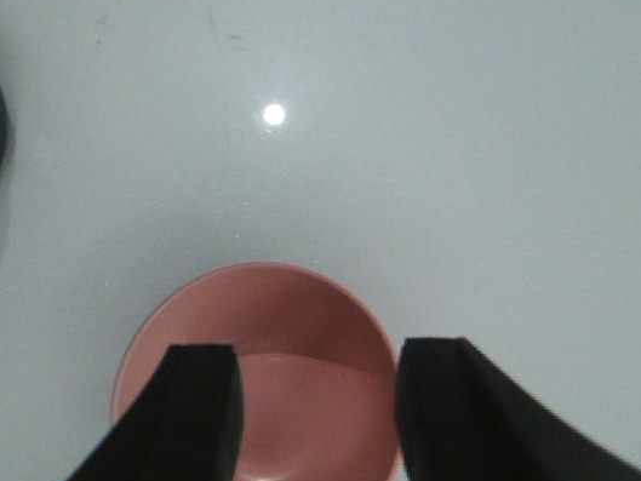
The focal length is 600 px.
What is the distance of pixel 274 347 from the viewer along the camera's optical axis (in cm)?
32.3

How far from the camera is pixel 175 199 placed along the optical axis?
1.183 ft

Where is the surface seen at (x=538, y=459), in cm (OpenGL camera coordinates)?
(2.7, -2.7, -7.7)

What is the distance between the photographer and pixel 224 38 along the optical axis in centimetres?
39.7

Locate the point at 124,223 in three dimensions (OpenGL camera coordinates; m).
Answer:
(-0.118, 0.010, -0.355)

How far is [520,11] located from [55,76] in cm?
31.5

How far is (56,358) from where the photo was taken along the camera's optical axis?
13.00 inches

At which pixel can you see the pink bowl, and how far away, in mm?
[267,304], 310 mm

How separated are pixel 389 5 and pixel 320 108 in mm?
93

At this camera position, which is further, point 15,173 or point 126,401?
point 15,173

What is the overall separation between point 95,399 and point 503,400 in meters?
0.28

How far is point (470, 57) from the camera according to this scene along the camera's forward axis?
15.74 inches

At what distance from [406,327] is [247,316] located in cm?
9.2

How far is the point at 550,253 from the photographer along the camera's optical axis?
36.1cm

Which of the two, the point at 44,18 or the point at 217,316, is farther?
the point at 44,18

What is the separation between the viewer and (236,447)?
4.20 inches

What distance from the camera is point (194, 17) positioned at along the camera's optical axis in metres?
0.40

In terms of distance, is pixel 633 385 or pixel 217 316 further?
pixel 633 385
